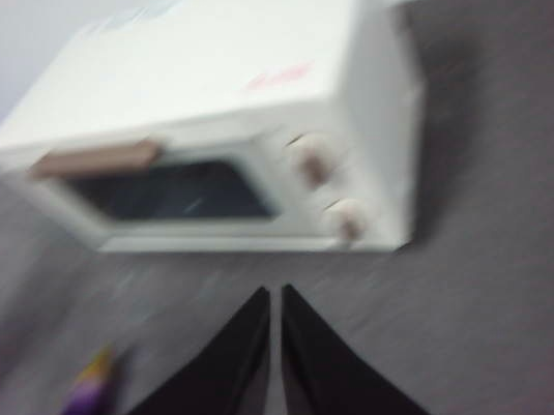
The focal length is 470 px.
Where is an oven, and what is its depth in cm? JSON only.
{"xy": [225, 139], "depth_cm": 33.3}
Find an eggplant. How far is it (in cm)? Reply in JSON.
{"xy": [90, 396], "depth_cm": 43.7}
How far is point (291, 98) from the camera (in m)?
0.28
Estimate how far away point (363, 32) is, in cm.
33.4
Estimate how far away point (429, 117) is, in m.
0.52
